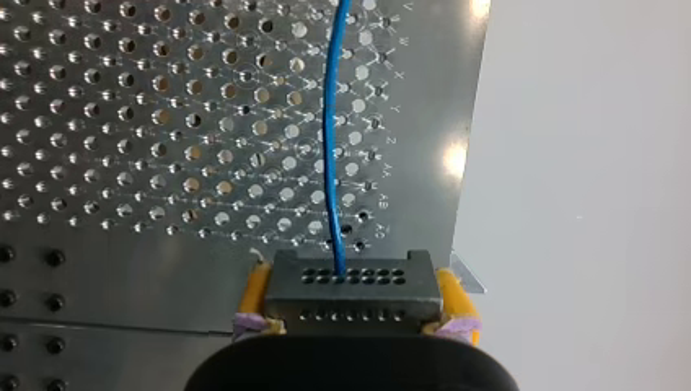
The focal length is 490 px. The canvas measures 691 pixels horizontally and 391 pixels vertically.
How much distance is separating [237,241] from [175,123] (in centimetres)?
8.3

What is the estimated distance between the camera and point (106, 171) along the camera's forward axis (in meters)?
0.305

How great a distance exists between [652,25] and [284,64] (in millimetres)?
231

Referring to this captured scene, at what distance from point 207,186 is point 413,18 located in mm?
163

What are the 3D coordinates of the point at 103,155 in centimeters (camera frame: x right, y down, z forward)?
(-15.0, -3.3, 30.3)

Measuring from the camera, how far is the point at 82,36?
289 millimetres

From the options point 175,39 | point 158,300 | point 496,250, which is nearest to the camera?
point 175,39

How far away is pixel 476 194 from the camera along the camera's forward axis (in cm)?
33.5

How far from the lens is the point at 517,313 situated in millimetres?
358

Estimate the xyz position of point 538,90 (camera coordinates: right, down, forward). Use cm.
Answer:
(12.2, -7.6, 31.5)

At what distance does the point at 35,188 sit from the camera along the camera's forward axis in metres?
0.305

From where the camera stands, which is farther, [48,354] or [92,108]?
[48,354]

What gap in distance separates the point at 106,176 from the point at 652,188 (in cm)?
35.8

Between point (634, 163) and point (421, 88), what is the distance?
15.6cm

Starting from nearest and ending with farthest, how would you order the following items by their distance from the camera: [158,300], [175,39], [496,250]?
[175,39], [158,300], [496,250]

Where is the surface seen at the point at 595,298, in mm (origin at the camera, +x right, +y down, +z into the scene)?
(181, 66, 360)

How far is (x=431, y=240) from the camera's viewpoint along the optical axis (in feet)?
1.063

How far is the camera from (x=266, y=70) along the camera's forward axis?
0.298 m

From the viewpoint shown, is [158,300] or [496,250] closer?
[158,300]

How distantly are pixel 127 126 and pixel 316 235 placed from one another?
0.439 ft

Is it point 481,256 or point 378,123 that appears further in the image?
point 481,256

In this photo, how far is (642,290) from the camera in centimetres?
35.8

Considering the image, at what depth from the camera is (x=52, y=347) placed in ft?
1.057
